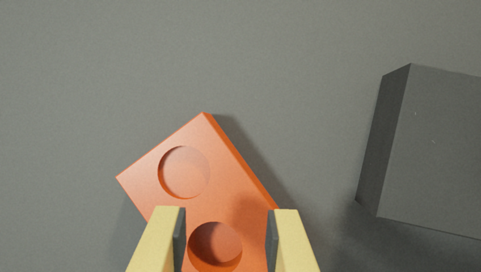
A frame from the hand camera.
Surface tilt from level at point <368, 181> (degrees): 90
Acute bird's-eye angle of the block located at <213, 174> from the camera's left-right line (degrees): 54
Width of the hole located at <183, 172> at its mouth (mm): 26
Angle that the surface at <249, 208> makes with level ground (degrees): 0
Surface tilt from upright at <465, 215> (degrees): 90
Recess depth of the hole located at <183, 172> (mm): 4
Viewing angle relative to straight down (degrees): 5
